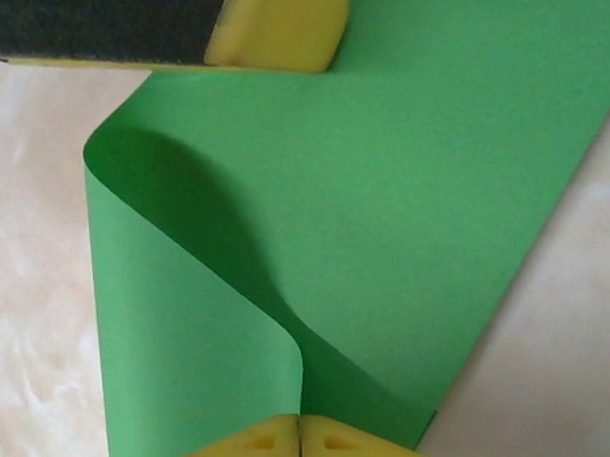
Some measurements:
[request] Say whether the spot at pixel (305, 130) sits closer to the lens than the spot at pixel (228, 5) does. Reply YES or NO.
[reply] NO
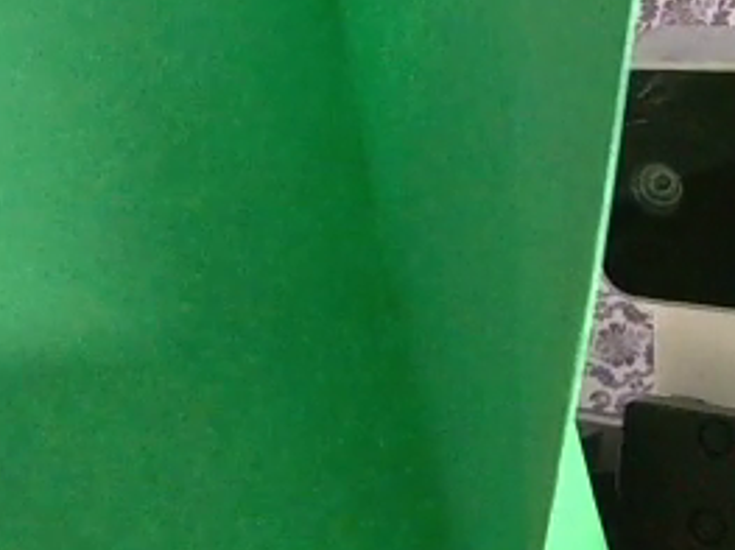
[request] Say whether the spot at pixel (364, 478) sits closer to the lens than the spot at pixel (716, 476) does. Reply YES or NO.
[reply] YES
